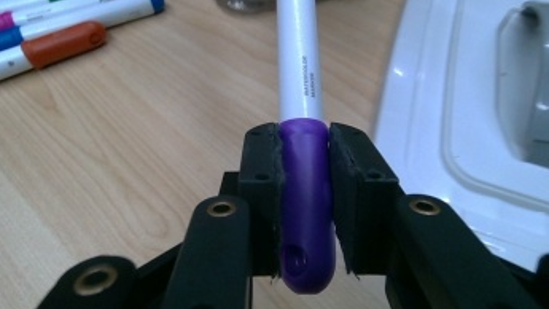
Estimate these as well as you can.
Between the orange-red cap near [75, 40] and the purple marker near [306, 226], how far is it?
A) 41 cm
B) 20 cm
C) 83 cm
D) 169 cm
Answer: B) 20 cm
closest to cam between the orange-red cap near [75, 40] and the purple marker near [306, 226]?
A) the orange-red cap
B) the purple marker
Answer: B) the purple marker
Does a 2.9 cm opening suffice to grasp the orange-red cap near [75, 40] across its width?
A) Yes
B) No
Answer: A) Yes
